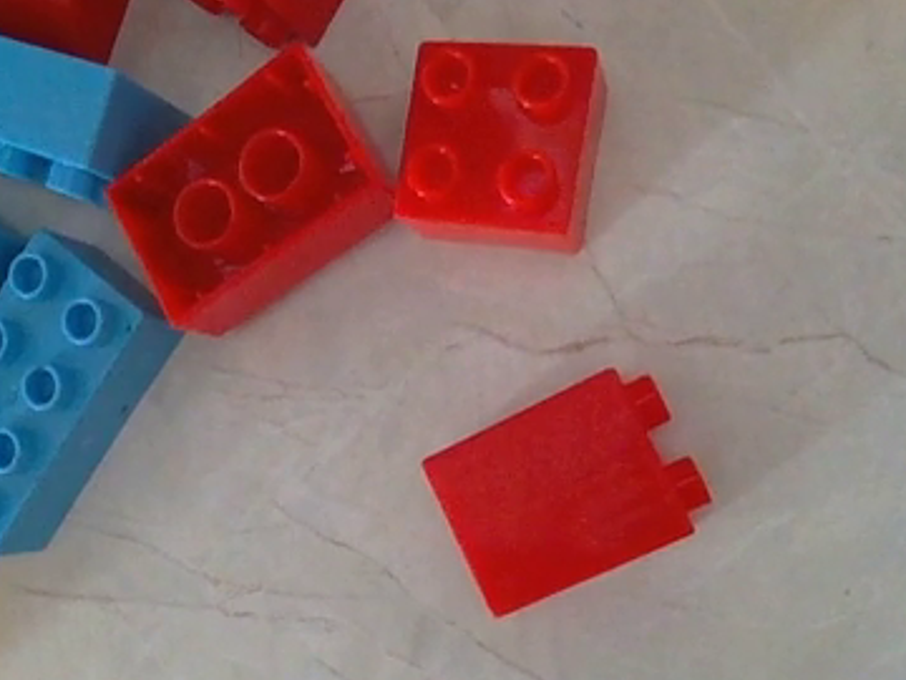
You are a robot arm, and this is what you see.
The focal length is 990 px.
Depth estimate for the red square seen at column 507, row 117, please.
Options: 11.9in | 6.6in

6.6in

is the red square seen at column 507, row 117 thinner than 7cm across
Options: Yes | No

Yes

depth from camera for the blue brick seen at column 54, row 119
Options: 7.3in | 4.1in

7.3in

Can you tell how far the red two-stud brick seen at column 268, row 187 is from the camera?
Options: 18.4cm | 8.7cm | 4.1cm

18.4cm

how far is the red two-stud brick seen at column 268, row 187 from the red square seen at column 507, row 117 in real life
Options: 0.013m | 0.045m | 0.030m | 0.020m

0.045m

